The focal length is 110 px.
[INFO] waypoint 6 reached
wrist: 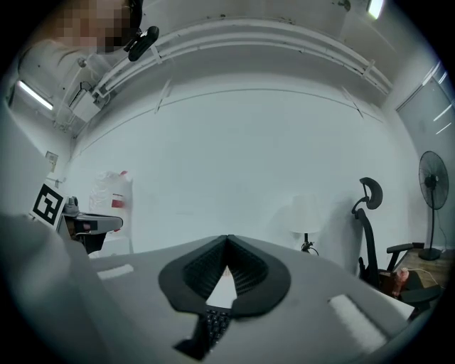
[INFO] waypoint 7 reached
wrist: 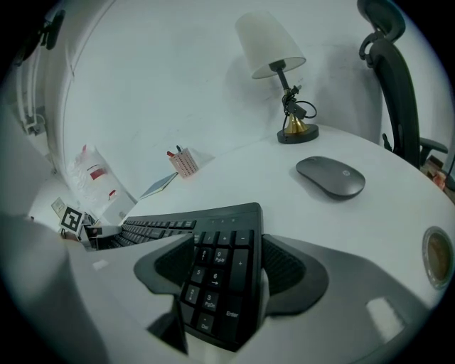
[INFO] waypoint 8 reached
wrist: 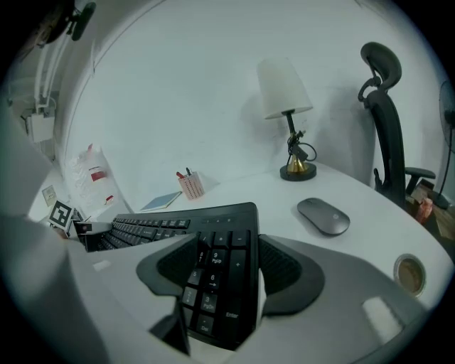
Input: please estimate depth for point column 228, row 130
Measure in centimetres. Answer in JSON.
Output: {"answer_cm": 42.3}
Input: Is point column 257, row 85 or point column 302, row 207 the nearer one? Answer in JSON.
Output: {"answer": "point column 302, row 207"}
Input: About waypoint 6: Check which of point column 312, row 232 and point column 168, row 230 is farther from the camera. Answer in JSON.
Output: {"answer": "point column 168, row 230"}
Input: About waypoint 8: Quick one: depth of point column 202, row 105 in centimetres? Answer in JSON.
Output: {"answer_cm": 39.5}
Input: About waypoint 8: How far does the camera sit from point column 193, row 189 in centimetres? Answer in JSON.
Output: {"answer_cm": 42.2}
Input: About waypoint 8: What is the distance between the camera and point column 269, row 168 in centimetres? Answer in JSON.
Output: {"answer_cm": 45.7}
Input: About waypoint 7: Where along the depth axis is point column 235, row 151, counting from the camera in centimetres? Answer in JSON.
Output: {"answer_cm": 41.5}
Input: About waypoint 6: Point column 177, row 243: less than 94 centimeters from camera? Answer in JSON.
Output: {"answer": true}
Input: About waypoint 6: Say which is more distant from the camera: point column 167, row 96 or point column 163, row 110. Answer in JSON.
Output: {"answer": "point column 167, row 96"}
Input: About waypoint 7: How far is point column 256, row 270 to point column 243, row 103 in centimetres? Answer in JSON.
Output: {"answer_cm": 45.1}
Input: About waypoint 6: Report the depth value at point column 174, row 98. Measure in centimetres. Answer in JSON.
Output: {"answer_cm": 94.1}
